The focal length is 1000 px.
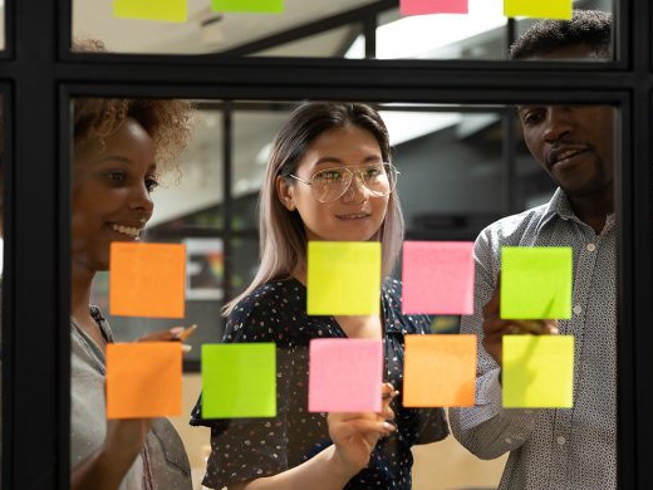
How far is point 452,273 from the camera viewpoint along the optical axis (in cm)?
149

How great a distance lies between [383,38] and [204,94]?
0.28 metres

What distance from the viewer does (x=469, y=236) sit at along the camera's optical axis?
1791 millimetres

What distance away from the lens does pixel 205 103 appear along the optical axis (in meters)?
1.56

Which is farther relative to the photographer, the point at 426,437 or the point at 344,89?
the point at 426,437

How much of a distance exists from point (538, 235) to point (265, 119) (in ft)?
14.1

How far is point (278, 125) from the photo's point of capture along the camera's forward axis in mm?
1823

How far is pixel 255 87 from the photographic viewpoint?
1392mm

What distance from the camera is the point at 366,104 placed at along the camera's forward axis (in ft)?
5.09

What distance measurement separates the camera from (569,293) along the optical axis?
151cm

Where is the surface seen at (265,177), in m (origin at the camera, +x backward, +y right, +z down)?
(-1.68, -0.10, -0.11)

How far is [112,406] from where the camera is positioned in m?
1.41

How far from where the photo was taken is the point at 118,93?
53.9 inches

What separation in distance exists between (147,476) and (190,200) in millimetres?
2757

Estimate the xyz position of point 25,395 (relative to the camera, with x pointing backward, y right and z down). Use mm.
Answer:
(-1337, -406, 203)

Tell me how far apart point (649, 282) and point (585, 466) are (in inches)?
15.4

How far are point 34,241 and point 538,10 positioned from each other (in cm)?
81

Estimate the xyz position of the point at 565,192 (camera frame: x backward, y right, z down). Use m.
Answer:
(-1.76, 0.42, -0.09)

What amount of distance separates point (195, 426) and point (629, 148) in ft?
2.56
